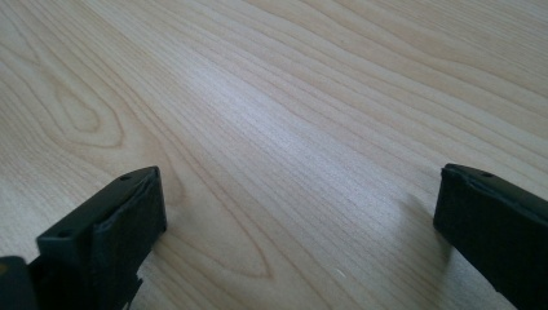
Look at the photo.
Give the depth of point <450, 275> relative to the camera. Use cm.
9.0 centimetres
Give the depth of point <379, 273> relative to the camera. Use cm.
9.0 centimetres
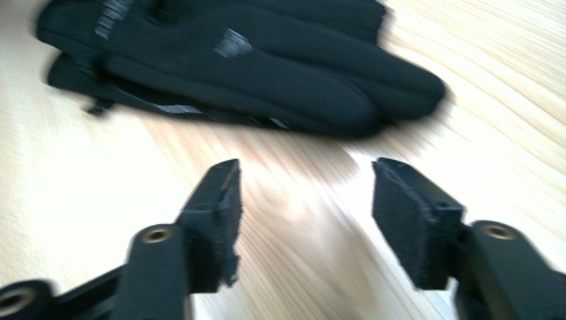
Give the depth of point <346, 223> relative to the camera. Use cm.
12.0 centimetres
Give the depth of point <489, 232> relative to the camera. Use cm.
6.3 centimetres
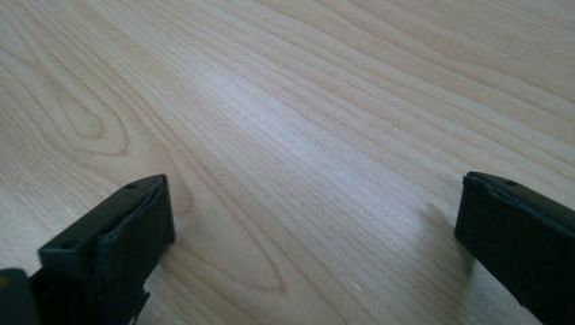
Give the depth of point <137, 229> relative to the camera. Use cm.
6.2 centimetres
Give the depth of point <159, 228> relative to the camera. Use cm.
7.3 centimetres
